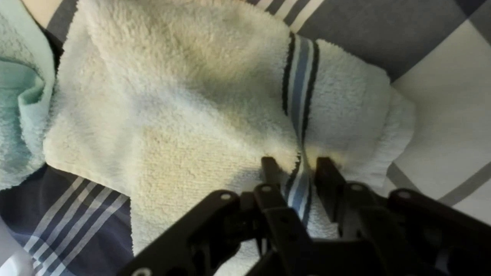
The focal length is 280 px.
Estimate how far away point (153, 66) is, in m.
0.146
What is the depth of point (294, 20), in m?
0.145
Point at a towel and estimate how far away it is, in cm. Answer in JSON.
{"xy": [198, 91], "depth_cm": 14.8}
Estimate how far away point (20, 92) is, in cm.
16.0
